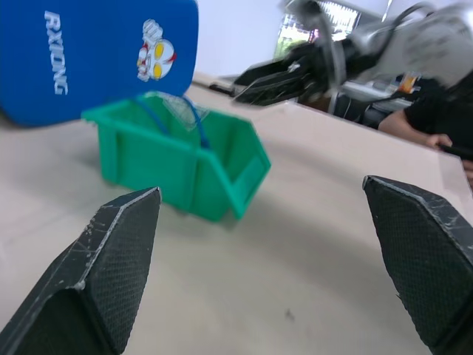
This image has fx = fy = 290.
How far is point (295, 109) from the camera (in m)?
0.703
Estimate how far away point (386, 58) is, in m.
0.291
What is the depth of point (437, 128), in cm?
93.8
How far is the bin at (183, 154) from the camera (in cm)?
28.0
